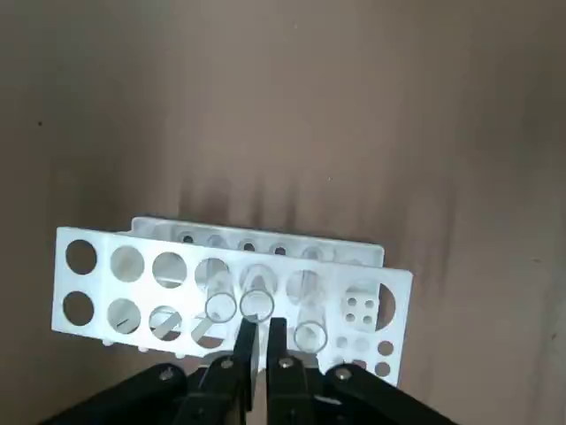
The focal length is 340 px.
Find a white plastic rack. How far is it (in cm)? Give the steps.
Pixel: (133, 265)
Edges: (55, 272), (406, 317)
Apparent span = √((406 − 55)² + (317 − 272)²) = 354 px
Physical span ≈ 21.8 cm
Distance from the camera = focal length × physical span ÷ apparent span = 340 × 21.8 ÷ 354 = 20.9 cm
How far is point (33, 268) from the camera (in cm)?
32.7
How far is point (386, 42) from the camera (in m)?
0.276
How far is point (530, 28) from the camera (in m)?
0.264
